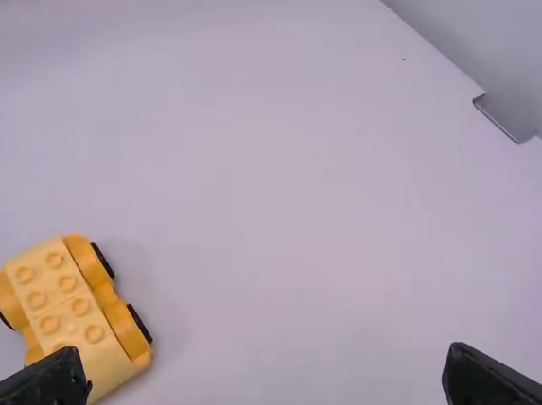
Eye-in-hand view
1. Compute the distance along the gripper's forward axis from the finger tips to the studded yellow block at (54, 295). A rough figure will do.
Something like 3 inches.
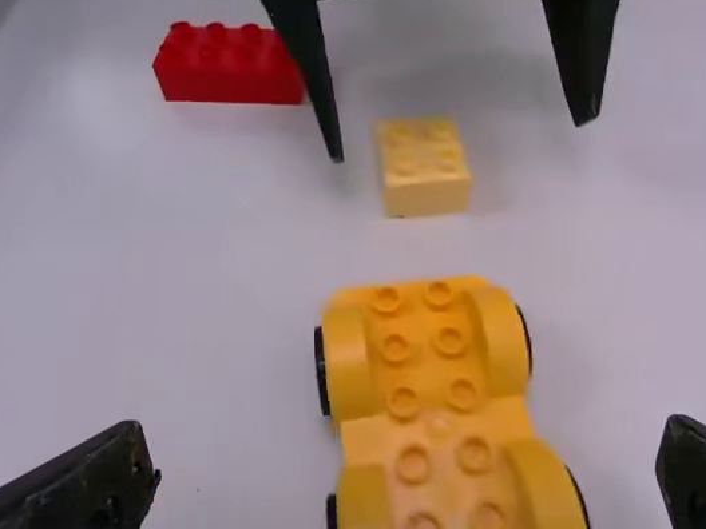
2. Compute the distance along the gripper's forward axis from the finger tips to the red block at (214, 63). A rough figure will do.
Something like 7 inches.
